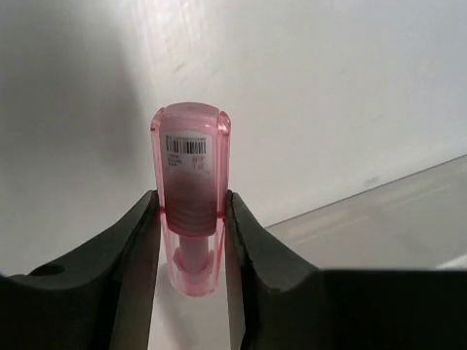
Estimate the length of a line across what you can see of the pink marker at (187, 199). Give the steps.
Actual span ~ 2.4 cm
Endpoints: (159, 199), (224, 199)
Apparent span = 224 - 159 = 65 px
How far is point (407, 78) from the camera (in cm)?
28.3
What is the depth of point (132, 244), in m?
0.093
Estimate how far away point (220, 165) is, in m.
0.129
